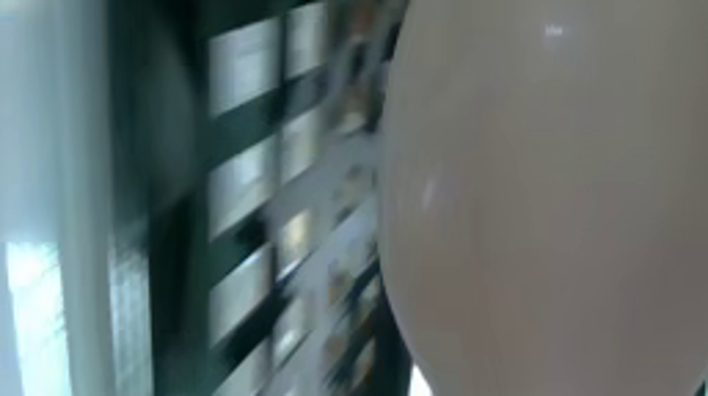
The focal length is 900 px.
[request] Which of the surface at (285, 364) or the surface at (511, 61) is the shorter distance from the camera?
[reply] the surface at (511, 61)
[request] Give the depth of the surface at (610, 185) relative to the camera. I need it in cm. No need to be exact.
[reply] 8 cm
[request] quick q: the surface at (320, 394) under 6 cm from the cam? Answer yes or no.
[reply] no
[request] Relative to the camera, is the surface at (84, 130) nearer than the surface at (461, 127)? Answer yes or no.
[reply] no
[request] Check: the surface at (257, 149) nearer than 5 cm to camera? Answer yes or no.
[reply] no
[request] Give me the direct distance from the surface at (320, 394) to the surface at (461, 127). I need it in cm. No need to be exact.
[reply] 6 cm
